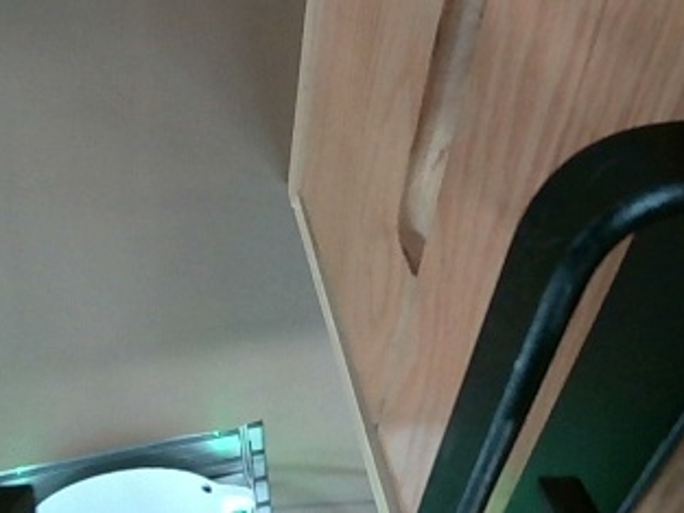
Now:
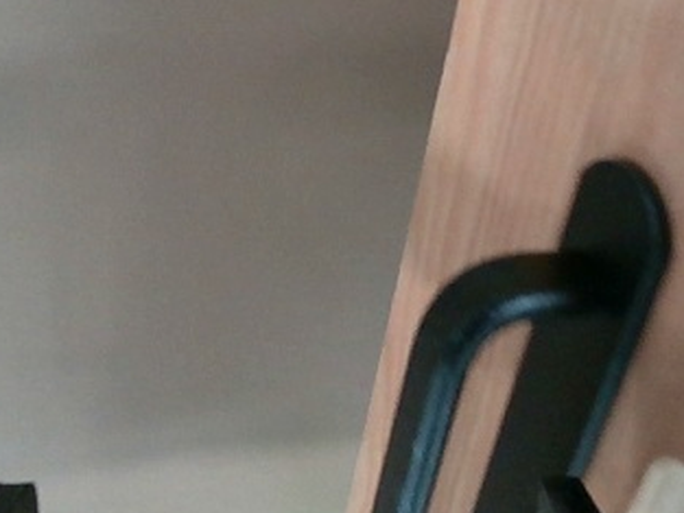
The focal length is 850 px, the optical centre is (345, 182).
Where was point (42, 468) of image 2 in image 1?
out of view
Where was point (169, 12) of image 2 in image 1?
out of view
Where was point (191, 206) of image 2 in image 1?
out of view
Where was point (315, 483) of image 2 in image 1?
out of view
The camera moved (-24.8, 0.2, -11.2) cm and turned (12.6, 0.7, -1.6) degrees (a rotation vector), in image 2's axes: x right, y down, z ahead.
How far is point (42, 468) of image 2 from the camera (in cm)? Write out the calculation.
Match in image 1: out of view, so can't triangulate
Depth ≈ 49.7 cm
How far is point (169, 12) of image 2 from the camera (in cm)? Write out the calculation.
Match in image 1: out of view, so can't triangulate
Depth ≈ 38.2 cm
